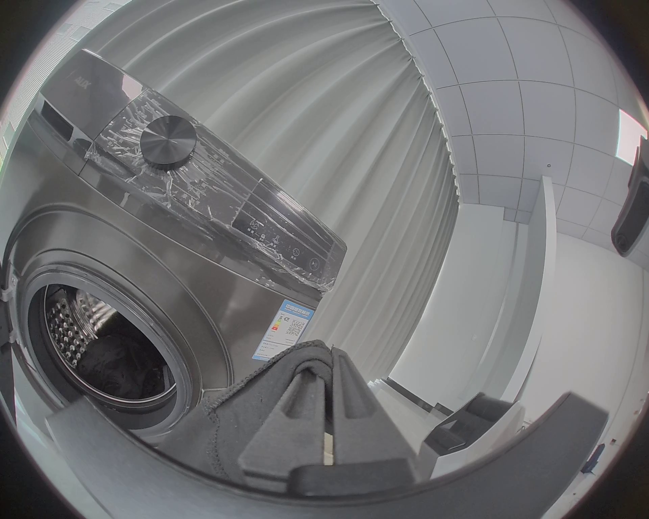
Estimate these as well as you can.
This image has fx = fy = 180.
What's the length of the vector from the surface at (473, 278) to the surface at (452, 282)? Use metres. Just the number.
0.310
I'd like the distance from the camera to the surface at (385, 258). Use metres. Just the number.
1.145
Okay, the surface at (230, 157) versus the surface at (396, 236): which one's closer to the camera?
surface at (230, 157)
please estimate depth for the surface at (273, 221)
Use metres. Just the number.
0.213
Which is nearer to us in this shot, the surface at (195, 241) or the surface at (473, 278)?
surface at (195, 241)
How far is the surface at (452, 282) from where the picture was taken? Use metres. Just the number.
2.050
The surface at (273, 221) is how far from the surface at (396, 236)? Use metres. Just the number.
1.113
